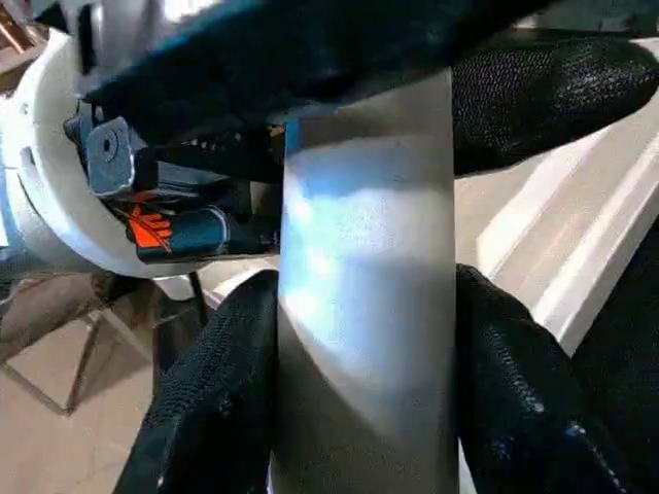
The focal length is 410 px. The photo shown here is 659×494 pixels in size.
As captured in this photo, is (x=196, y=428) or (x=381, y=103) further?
(x=381, y=103)

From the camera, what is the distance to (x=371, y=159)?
0.082 meters

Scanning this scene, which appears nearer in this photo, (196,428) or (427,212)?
(196,428)

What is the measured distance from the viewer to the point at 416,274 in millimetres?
81

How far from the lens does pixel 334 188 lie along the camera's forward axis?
0.084 metres

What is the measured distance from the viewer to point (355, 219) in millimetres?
82

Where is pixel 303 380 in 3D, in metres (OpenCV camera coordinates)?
(-0.005, 0.026, 0.081)

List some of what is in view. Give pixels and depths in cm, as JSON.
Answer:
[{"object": "leg", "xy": [366, 309], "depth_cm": 7.9}]

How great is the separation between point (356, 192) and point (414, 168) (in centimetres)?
1.3

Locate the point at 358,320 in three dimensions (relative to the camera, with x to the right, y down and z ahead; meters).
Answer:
(0.006, 0.014, 0.079)

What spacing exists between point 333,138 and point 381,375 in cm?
4.9

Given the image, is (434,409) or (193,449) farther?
(434,409)

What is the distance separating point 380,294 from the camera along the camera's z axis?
7.9cm

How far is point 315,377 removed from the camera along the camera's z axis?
0.080 m

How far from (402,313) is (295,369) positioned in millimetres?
25

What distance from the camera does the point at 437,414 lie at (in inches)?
3.15

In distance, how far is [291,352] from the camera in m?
0.084
